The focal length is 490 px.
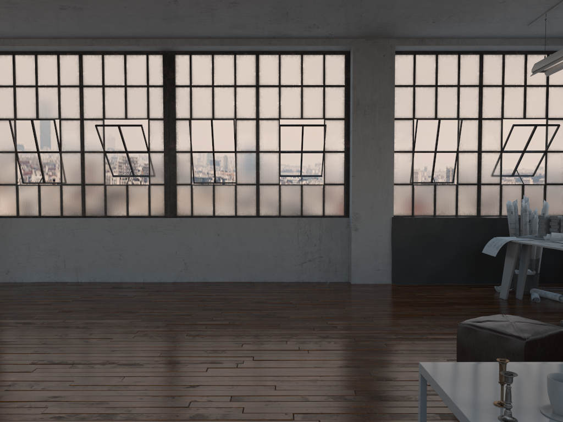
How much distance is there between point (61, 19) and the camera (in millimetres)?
5749

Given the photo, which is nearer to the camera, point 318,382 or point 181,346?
point 318,382

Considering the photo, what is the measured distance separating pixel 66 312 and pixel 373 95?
4548mm

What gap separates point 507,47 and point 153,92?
15.8 feet

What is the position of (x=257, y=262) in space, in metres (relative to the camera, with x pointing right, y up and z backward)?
(-0.33, -0.53, -6.75)

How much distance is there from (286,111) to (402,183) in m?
1.89

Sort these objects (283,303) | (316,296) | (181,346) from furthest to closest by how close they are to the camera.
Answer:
1. (316,296)
2. (283,303)
3. (181,346)

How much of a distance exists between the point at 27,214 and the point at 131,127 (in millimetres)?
1968

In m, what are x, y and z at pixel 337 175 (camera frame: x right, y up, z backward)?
(0.78, 0.68, -6.77)

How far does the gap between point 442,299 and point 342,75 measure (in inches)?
129

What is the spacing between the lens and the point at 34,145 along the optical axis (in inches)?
265

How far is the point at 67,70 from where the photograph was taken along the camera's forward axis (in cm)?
670

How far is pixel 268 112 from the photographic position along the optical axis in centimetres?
673

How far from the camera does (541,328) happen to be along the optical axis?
2734 mm

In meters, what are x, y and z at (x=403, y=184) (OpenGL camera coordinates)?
(1.69, 0.56, -6.77)

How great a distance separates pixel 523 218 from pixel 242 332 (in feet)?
13.4

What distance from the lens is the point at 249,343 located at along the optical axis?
3.82 m

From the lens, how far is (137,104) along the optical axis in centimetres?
672

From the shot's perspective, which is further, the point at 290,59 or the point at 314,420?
the point at 290,59

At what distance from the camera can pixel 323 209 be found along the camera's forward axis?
6.79 meters

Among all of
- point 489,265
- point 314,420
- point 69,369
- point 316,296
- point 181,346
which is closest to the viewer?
point 314,420

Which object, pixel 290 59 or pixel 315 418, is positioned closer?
pixel 315 418

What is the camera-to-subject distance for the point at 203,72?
671 centimetres
